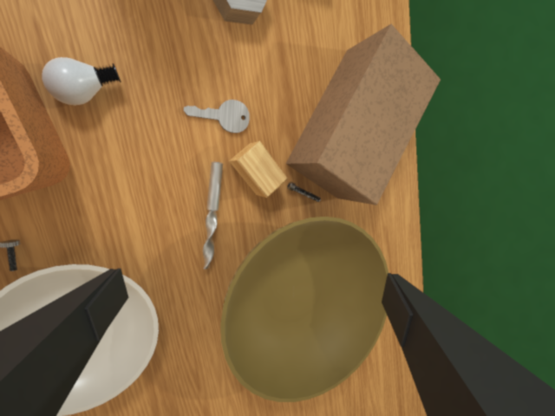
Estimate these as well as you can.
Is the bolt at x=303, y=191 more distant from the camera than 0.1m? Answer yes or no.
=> yes
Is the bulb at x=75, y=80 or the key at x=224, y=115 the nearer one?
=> bulb
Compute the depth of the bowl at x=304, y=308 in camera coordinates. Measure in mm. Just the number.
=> 278
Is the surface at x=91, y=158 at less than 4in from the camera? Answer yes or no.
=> no
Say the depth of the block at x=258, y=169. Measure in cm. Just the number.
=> 21.7
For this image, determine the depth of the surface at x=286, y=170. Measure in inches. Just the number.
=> 10.1
